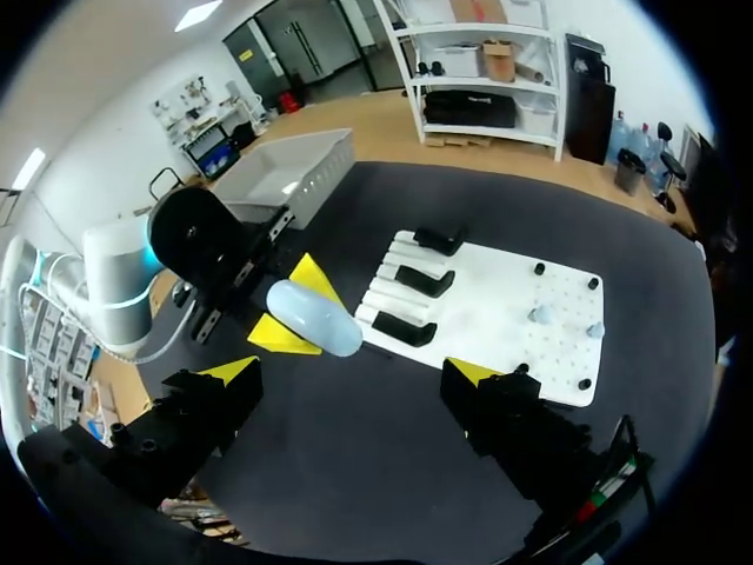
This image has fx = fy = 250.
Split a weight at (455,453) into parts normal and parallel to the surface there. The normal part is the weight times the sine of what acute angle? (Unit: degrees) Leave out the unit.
90
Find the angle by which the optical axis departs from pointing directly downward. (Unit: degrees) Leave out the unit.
35
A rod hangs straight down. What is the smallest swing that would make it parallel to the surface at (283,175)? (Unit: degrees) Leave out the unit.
87
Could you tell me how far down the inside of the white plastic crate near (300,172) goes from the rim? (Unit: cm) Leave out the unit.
8
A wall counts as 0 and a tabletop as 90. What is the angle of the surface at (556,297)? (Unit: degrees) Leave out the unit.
89
